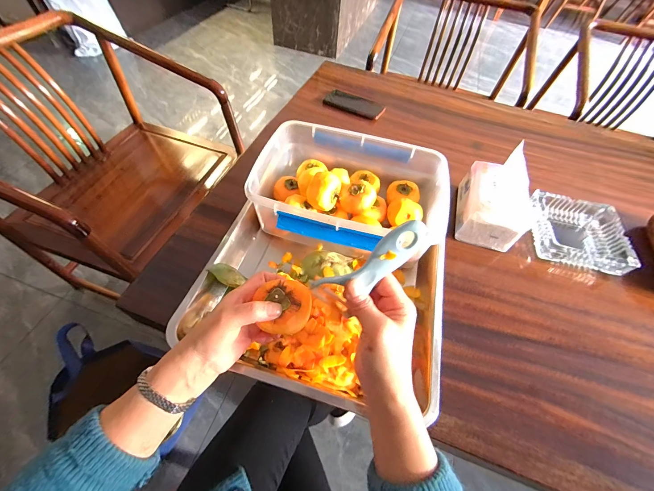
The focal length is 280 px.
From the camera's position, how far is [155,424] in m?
0.275

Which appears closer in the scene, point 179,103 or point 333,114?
point 333,114

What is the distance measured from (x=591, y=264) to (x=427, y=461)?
48.0 centimetres

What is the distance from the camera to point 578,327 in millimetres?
453

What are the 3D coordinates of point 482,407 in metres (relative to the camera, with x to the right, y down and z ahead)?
(0.209, 0.217, 0.377)

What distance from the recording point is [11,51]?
767 millimetres

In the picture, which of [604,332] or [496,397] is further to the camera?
[604,332]

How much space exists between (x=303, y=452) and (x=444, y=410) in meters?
0.305

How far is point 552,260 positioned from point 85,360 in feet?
3.572

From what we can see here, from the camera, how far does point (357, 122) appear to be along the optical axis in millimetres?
738

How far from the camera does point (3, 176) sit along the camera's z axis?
5.078 ft

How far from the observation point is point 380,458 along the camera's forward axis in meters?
0.264

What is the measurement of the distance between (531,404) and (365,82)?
0.873 m

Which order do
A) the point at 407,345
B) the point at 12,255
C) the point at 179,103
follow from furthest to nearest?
the point at 179,103 > the point at 12,255 > the point at 407,345

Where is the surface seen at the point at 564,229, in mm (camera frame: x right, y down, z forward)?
(513, -35, 608)

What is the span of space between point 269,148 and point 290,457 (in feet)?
1.749

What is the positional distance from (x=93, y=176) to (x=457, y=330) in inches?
47.75

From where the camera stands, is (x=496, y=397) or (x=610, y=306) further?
(x=610, y=306)

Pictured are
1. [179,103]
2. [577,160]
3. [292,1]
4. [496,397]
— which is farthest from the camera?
[292,1]

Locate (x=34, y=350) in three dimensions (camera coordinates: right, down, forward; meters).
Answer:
(-1.155, 0.413, 1.111)

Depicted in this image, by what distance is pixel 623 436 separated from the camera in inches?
14.80

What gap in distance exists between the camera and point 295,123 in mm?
514

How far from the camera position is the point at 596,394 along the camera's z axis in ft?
1.297
